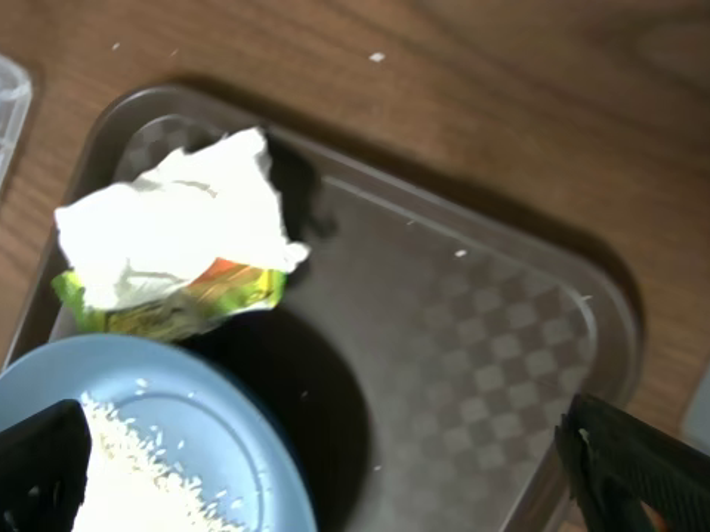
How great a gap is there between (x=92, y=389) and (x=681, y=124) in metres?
0.330

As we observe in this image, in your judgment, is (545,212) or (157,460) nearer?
(545,212)

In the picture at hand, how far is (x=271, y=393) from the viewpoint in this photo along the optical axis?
257mm

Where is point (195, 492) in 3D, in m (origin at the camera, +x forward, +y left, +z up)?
(0.260, 0.089, -0.126)

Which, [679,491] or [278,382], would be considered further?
[278,382]

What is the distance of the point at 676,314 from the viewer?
0.235 meters

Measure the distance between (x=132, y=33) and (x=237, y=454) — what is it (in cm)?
24.6

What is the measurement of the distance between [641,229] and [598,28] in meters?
0.098

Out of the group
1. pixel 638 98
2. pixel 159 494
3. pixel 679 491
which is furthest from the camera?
pixel 159 494

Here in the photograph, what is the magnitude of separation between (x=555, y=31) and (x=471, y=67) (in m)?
0.042

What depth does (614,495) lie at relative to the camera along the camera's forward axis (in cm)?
8.6

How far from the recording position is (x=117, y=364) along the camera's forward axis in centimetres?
24.5

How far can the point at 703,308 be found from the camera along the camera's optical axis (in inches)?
9.19

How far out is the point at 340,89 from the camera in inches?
9.88

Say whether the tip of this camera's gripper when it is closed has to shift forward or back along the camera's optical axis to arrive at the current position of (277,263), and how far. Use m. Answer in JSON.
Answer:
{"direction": "forward", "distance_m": 0.132}

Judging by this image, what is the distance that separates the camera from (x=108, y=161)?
260 millimetres

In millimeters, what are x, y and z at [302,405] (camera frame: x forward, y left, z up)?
(256, 28, -75)

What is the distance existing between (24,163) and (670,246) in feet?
1.164

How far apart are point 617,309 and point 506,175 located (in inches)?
3.15

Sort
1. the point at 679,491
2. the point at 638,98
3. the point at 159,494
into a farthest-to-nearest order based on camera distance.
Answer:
the point at 159,494
the point at 638,98
the point at 679,491

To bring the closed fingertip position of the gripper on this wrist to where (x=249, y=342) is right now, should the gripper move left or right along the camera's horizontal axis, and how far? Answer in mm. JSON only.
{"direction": "left", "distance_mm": 50}

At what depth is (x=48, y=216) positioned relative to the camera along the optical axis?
0.275 metres

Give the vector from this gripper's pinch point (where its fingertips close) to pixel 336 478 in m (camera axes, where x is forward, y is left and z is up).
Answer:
(0.160, 0.002, -0.078)

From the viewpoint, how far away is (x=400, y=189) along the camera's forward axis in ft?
0.791

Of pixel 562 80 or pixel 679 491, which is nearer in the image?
pixel 679 491

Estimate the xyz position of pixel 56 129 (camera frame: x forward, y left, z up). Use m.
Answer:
(0.272, 0.179, 0.082)

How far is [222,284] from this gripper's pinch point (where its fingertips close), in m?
0.159
